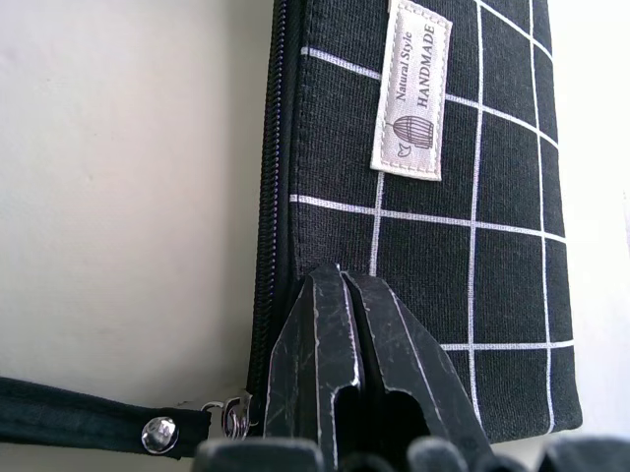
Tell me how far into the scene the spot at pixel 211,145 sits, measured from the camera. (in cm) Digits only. 10.9
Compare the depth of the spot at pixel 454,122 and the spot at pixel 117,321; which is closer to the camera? spot at pixel 117,321
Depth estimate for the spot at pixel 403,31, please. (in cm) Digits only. 11.5
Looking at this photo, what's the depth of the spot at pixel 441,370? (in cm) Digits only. 6.2
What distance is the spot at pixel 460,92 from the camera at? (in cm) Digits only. 12.5
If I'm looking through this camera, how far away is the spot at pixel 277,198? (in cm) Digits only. 9.4
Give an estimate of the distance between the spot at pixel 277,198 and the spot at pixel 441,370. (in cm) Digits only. 5.3
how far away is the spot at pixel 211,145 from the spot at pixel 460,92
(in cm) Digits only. 8.1
